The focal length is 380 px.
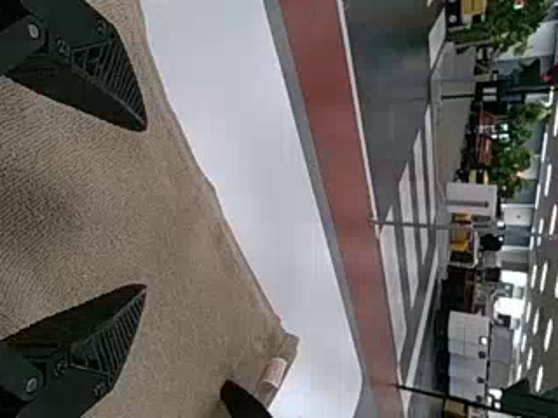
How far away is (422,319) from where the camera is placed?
6346mm

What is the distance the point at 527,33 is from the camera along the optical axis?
736.1 centimetres

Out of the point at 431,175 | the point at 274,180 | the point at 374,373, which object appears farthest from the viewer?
the point at 431,175

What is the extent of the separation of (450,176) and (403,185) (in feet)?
14.565

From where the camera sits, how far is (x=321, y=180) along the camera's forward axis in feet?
8.179

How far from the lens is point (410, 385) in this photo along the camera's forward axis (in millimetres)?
5676

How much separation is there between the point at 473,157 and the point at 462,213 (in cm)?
370.6

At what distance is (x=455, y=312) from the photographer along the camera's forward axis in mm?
7647

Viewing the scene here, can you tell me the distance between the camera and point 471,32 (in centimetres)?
743.7

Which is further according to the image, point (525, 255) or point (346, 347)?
point (525, 255)

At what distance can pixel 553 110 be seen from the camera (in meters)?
11.002

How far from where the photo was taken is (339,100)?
2696 mm

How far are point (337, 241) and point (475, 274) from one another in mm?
7326

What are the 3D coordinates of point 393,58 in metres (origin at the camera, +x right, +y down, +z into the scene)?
(1.224, -1.616, 3.988)

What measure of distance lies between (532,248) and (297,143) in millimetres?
12228

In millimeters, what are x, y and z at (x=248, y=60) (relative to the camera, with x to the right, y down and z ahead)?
(-29, -143, 362)

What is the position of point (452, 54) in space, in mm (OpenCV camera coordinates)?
(3570, -3177, 7613)

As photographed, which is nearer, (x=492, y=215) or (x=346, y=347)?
(x=346, y=347)

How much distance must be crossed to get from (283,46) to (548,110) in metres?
12.674

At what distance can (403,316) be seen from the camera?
16.562 feet

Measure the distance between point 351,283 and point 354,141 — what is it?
45.58 inches

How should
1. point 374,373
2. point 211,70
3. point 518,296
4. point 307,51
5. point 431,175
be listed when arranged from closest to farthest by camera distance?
point 211,70
point 307,51
point 374,373
point 431,175
point 518,296

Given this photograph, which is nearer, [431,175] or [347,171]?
[347,171]
